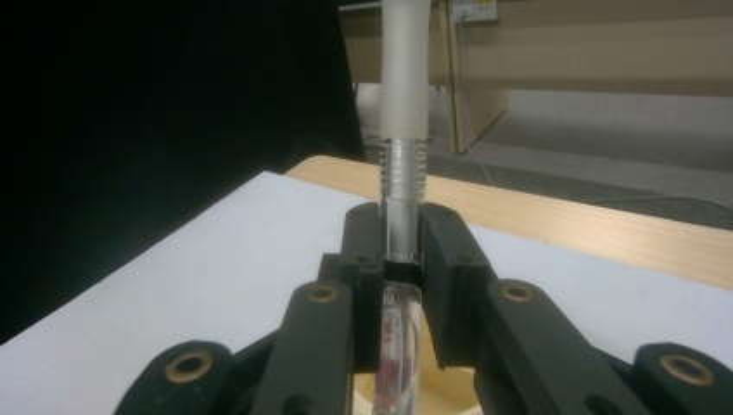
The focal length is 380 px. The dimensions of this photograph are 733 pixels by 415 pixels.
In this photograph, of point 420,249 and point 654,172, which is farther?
point 654,172

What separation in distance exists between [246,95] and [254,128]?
0.08 meters

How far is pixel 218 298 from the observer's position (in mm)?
357

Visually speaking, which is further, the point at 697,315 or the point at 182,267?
the point at 182,267

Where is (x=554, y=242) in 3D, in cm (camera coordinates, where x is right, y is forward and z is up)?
(18.0, 35.9, -3.4)

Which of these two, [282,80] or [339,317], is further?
[282,80]

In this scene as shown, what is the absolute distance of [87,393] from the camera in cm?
29.6

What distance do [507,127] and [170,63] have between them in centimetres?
180.4

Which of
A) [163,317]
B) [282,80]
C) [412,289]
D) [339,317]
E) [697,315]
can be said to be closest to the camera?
[339,317]

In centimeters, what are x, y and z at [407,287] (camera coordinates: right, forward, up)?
(1.0, 8.7, -1.9)

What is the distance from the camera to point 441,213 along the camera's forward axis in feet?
0.31

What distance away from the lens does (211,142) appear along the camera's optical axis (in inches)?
31.30

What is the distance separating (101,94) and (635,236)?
76.8cm

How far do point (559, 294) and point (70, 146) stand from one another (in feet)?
2.33

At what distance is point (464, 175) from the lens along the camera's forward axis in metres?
1.77

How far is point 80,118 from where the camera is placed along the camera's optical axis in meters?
0.60

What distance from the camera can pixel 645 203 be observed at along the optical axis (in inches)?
54.61

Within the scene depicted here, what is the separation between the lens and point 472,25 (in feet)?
4.97

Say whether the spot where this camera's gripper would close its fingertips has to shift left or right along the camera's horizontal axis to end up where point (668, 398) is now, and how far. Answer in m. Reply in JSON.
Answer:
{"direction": "right", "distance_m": 0.031}

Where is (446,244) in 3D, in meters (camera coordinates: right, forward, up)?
(0.017, 0.080, -0.008)

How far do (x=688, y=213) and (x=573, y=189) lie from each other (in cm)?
37.4

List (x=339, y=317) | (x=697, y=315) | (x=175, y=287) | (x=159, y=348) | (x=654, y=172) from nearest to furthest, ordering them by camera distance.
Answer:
(x=339, y=317) < (x=697, y=315) < (x=159, y=348) < (x=175, y=287) < (x=654, y=172)

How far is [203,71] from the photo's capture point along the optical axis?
0.76 metres

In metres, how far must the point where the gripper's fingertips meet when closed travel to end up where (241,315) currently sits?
0.27

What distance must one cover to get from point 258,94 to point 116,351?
68.6cm

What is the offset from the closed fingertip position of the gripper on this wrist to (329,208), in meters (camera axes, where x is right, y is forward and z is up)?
(-0.052, 0.335, 0.005)

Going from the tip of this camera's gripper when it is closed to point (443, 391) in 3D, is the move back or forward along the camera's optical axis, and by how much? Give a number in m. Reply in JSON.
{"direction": "forward", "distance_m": 0.125}
